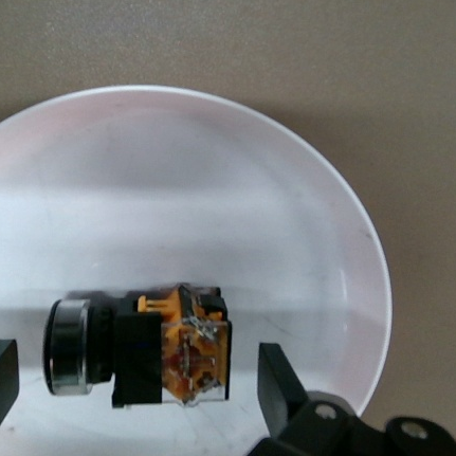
From the wrist cam's point of view, where is the plate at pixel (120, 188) relative to the gripper's aim, horizontally and vertically, in centimeters?
Adjust 0.7 centimetres to the left and 6.6 centimetres up.
the depth at the plate, in centimeters?
15.3 centimetres.
